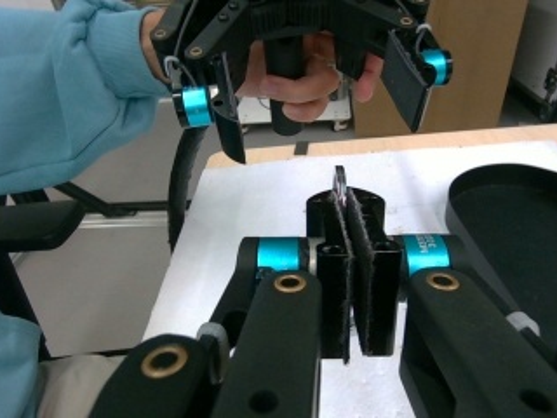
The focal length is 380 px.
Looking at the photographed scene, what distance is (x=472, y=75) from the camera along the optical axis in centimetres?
174.4

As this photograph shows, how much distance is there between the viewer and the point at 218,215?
0.461 meters

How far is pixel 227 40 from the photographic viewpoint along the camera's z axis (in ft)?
0.565

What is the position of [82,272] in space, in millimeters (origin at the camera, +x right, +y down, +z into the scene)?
(-772, 252, 1543)

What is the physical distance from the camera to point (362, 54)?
0.203 metres

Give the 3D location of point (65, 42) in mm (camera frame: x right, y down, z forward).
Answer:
(-156, -122, 286)

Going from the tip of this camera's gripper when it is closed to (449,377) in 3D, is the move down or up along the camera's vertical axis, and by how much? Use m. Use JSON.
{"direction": "down", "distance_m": 0.018}

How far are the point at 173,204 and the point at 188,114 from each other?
313 millimetres

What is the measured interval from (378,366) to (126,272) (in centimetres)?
140.9

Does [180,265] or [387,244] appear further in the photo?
[180,265]

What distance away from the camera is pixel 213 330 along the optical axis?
0.071 metres

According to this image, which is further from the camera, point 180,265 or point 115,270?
point 115,270

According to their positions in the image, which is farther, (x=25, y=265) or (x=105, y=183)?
(x=105, y=183)

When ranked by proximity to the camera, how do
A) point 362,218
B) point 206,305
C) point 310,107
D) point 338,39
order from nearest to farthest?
point 362,218
point 338,39
point 310,107
point 206,305

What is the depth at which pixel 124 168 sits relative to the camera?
88.35 inches

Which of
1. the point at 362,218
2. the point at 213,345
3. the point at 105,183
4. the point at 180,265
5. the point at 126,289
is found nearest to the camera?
the point at 213,345

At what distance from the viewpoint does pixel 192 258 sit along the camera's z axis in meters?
0.404

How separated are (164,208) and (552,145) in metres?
1.614

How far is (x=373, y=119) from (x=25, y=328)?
1754 mm

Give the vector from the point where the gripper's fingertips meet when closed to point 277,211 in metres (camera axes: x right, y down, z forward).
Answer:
(-0.016, -0.003, 0.341)

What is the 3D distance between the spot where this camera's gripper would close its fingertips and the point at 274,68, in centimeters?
16.8

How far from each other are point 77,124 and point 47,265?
154.0 cm

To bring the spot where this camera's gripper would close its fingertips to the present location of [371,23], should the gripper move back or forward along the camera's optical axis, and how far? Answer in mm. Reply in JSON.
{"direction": "forward", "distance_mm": 61}

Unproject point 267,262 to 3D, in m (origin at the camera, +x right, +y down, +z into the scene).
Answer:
(-0.003, 0.012, 0.089)

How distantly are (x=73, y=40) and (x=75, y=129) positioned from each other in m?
0.067

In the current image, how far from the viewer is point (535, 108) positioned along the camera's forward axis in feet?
6.487

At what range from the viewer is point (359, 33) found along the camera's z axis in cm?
18.1
